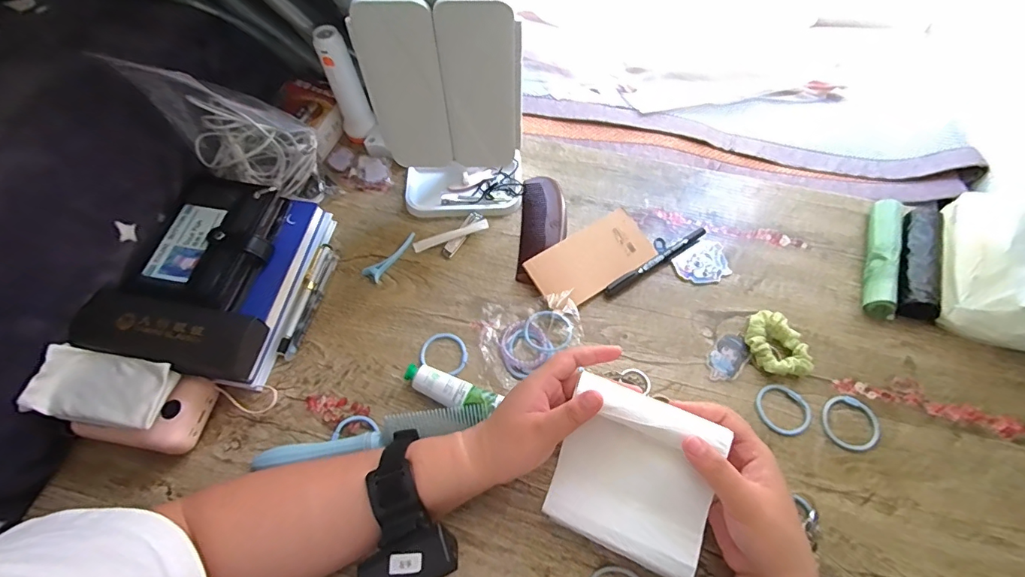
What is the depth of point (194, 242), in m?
0.458
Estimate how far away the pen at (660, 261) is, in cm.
50.6
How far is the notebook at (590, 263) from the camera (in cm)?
50.0
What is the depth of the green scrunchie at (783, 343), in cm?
45.7
